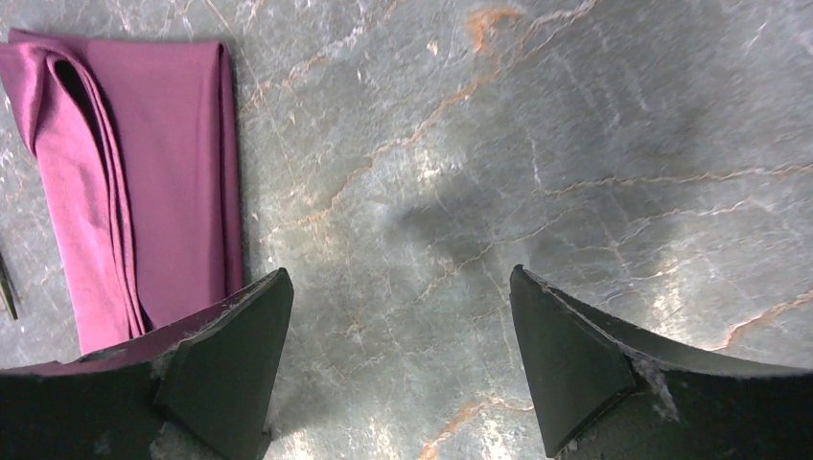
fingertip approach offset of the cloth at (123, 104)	4.7 inches
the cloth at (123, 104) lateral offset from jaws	6.2 inches left
